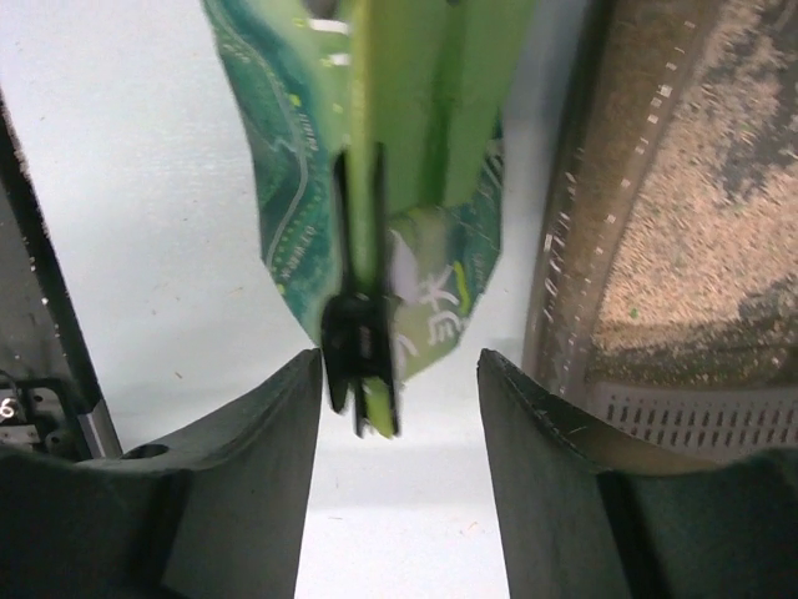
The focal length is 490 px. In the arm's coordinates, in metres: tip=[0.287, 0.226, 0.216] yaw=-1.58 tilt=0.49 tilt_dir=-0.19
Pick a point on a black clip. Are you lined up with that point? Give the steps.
Black clip: at (355, 318)
Going straight down, the gripper lands at: (396, 335)
Offset right in the image ≈ -0.013 m
Offset up in the image ≈ 0.006 m
Image right, in the arm's axes = (cos(yaw), sin(yaw)) = (cos(-1.58), sin(-1.58)) = (-0.009, -1.000)
Image up, in the arm's axes = (-sin(yaw), cos(yaw)) = (1.000, -0.009)
Move = offset right × image right + offset up × image up = -0.013 × (-0.009, -1.000) + 0.006 × (1.000, -0.009) = (0.006, 0.013) m
New position = tip + move = (0.287, 0.226) + (0.006, 0.013) = (0.293, 0.239) m
Length of the move = √(0.006² + 0.013²) = 0.014 m
Lined up (within 0.02 m)? 0.014 < 0.02, so yes
